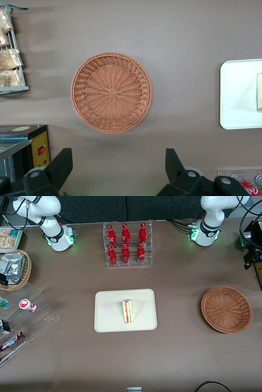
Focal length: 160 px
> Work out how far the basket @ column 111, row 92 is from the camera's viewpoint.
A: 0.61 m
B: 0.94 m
A
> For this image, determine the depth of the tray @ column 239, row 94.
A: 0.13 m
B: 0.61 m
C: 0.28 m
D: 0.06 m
B
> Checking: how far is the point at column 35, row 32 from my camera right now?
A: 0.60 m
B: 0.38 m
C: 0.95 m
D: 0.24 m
A
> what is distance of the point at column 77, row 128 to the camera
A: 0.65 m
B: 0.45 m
A
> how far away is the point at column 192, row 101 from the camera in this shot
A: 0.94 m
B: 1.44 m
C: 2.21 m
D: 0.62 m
D
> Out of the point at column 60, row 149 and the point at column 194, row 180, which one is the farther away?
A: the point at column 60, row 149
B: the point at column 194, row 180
A
